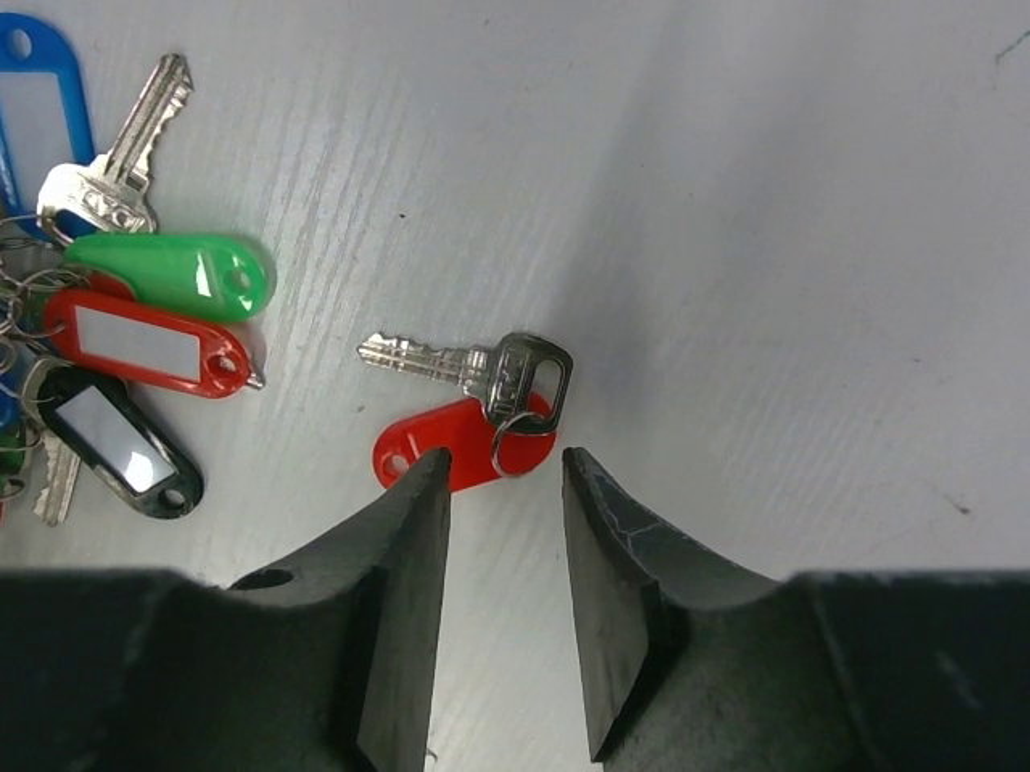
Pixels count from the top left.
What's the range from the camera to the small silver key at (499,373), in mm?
Looking through the camera, the small silver key at (499,373) is about 155 mm away.
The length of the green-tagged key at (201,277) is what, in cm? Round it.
The estimated length of the green-tagged key at (201,277) is 5 cm.
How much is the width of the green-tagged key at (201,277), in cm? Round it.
Width-wise, the green-tagged key at (201,277) comes in at 2 cm.
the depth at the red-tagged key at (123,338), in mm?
The red-tagged key at (123,338) appears at a camera distance of 151 mm.
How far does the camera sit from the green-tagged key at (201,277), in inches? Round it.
Seen from the camera, the green-tagged key at (201,277) lies at a depth of 6 in.
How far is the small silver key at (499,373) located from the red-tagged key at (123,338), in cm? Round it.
The direct distance between the small silver key at (499,373) and the red-tagged key at (123,338) works out to 9 cm.
